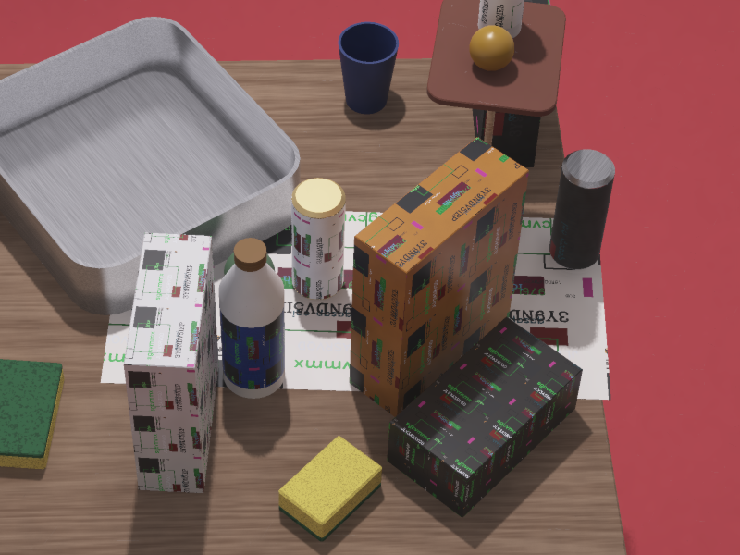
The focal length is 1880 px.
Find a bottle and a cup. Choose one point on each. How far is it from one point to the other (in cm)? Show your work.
Bottle: at (252, 323), depth ≈ 175.0 cm
Cup: at (367, 65), depth ≈ 202.5 cm
Offset in the image plane ≈ 29.2 cm
Depth offset = 202.5 - 175.0 = 27.5 cm
Straight-line distance = sqrt(offset in the image plane^2 + depth offset^2) = sqrt(29.2^2 + 27.5^2) = 40.1 cm
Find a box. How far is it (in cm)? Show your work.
Position in the image: (483, 415)
Edge pixels: (414, 480), (551, 348)
Apparent span = sqrt((551 - 414)^2 + (480 - 348)^2) = 190 px
Real span ≈ 18.4 cm
Depth = focal length * real span / apparent span = 1880 * 18.4 / 190 = 182.1 cm
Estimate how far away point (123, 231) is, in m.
1.971
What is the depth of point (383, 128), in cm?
208.3
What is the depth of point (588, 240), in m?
1.919
